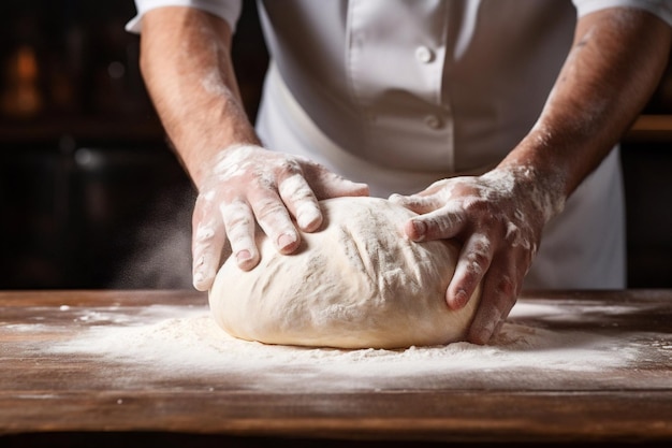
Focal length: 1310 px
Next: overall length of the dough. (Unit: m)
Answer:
0.28m.
